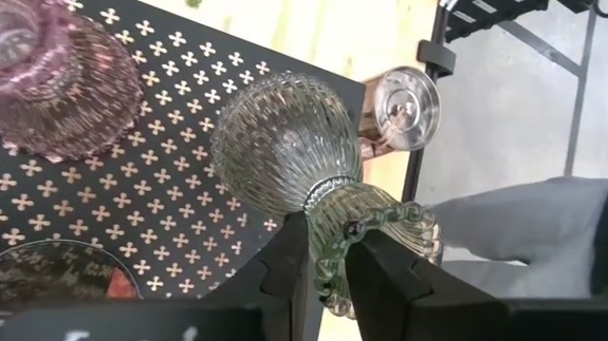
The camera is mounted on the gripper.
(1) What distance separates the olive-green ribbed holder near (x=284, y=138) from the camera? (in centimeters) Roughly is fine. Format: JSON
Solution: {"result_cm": 12}
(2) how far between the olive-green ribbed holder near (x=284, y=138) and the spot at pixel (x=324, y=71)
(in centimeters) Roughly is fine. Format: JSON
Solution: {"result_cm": 11}
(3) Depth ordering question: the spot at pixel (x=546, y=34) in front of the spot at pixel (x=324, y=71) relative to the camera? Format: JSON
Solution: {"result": false}
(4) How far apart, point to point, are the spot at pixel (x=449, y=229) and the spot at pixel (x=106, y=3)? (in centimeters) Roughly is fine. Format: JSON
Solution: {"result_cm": 103}
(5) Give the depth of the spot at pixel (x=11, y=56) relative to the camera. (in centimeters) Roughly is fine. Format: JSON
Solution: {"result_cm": 9}
